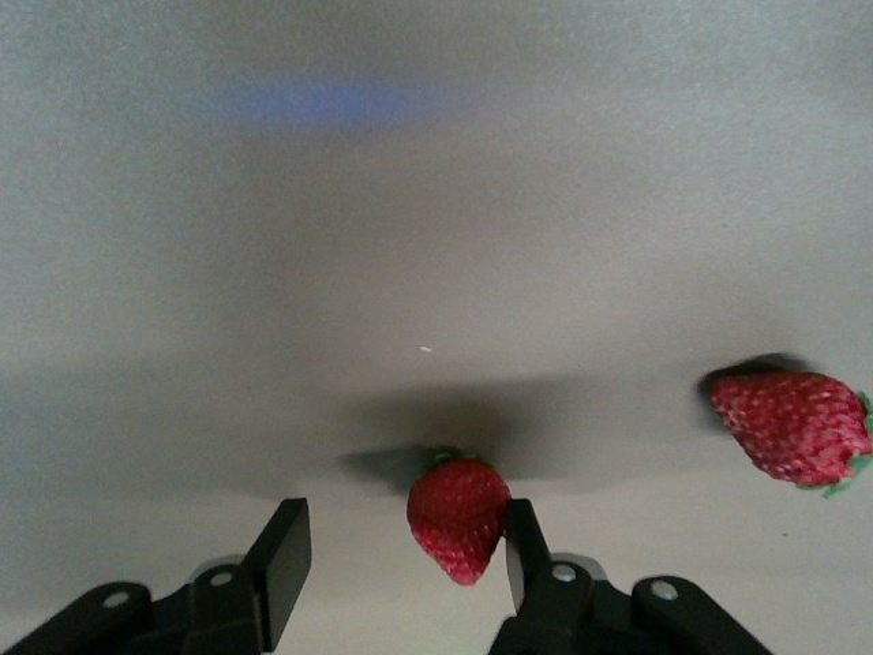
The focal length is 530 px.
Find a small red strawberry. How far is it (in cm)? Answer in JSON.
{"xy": [459, 517], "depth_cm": 14.6}
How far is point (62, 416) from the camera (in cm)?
16.0
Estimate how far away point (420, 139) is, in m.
0.112
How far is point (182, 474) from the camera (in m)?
0.174
